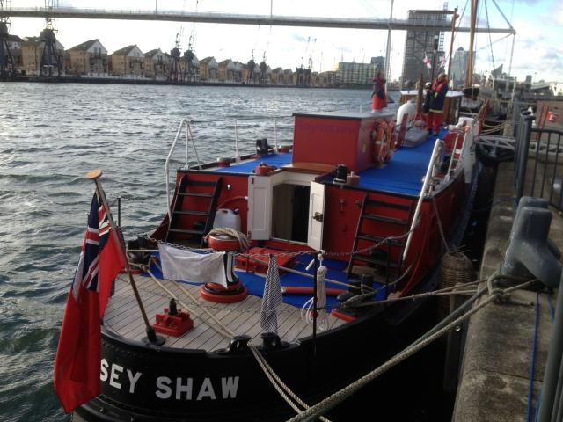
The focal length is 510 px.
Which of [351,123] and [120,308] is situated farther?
[351,123]

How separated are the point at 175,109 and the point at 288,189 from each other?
201 feet

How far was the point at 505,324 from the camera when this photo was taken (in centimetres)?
495

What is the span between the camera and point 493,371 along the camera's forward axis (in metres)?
4.32

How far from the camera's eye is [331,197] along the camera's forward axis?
355 inches

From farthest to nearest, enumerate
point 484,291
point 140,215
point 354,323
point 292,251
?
point 140,215, point 292,251, point 354,323, point 484,291

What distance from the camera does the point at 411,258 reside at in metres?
8.30

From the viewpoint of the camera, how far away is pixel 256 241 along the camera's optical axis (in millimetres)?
9352

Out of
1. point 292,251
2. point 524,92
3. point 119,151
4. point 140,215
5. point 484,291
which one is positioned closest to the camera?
point 484,291

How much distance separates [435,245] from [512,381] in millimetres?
5532

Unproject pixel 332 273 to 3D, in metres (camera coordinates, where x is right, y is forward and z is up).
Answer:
(0.86, 8.55, -1.05)

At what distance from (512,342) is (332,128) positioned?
6034 millimetres

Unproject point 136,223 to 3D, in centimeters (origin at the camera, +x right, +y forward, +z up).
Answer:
(-481, 1708, -42)

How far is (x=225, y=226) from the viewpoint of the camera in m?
9.39

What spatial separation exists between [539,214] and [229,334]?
375 centimetres

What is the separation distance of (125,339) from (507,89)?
5853 cm

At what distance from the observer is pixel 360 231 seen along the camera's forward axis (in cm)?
841

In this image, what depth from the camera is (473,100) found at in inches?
1078

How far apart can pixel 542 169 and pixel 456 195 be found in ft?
7.17

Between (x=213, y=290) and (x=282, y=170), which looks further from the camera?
(x=282, y=170)

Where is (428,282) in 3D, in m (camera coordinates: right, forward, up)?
(2.53, 8.82, -1.23)

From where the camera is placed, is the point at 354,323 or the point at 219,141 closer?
the point at 354,323

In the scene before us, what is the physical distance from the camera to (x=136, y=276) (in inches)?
322
